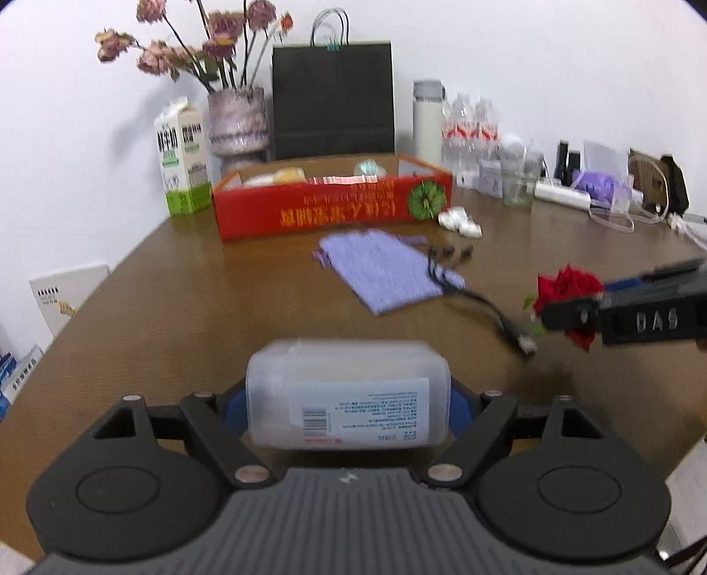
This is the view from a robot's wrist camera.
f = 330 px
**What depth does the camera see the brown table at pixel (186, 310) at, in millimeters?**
around 282 millimeters

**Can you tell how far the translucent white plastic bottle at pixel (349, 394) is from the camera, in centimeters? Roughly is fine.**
around 12 centimeters

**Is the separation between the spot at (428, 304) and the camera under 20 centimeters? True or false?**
false

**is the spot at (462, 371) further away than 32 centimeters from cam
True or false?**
false

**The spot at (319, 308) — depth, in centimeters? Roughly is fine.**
around 28 centimeters

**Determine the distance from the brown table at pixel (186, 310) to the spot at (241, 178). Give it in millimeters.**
around 385 millimeters

